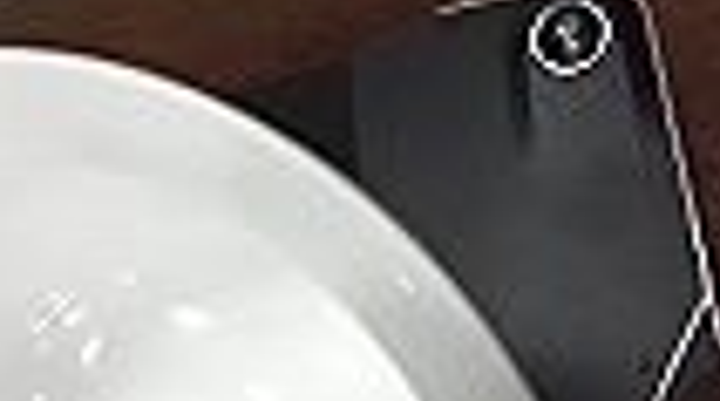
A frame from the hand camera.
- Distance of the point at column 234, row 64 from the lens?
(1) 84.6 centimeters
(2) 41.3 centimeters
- (1) 84.6 centimeters
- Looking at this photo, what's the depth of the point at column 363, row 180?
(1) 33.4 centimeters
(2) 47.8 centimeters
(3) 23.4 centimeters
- (2) 47.8 centimeters
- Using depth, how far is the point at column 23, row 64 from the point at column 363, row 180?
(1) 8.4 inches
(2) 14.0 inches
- (2) 14.0 inches
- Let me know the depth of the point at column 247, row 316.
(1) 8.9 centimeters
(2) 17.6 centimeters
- (2) 17.6 centimeters
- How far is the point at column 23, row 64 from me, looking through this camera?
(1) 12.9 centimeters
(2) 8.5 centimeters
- (1) 12.9 centimeters
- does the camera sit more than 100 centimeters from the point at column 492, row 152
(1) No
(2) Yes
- (1) No
